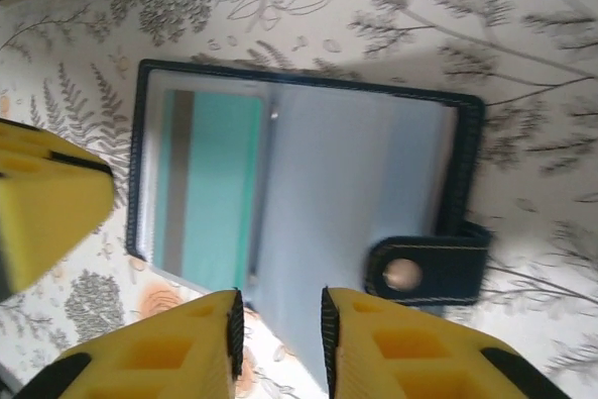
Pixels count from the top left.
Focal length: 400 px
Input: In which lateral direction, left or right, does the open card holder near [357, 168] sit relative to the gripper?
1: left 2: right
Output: 2
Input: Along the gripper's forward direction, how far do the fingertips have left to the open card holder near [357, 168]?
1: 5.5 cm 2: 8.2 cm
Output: 1
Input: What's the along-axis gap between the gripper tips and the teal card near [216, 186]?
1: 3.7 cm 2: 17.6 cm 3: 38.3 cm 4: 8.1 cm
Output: 4
